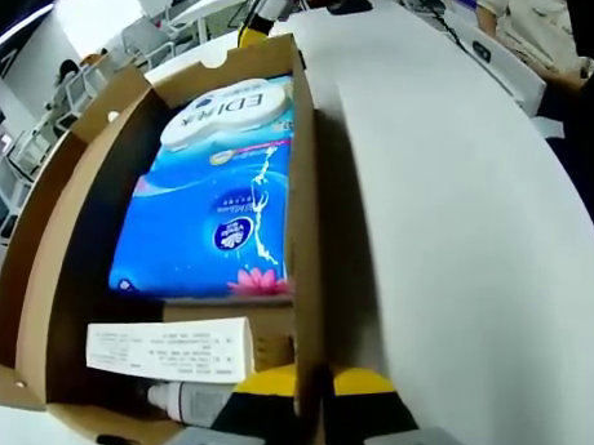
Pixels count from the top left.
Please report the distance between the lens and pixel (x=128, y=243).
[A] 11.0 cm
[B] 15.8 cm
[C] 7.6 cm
B
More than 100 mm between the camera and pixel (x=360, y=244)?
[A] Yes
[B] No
A
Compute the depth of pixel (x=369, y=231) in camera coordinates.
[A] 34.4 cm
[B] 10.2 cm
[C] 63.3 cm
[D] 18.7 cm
D
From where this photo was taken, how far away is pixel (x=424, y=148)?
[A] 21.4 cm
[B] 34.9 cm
A
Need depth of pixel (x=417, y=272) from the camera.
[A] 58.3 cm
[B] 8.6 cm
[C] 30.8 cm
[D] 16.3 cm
D
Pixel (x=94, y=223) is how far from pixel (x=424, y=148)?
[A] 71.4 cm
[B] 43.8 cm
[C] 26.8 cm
C
